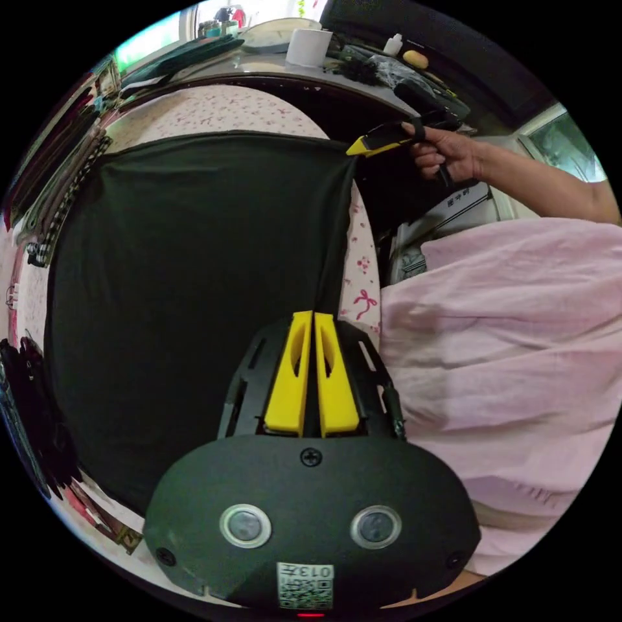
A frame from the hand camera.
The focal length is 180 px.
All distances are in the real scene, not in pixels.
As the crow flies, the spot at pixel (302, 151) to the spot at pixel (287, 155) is 2.9 centimeters.
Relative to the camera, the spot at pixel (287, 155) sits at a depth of 21.9 centimeters.
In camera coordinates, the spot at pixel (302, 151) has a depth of 22.6 centimeters.
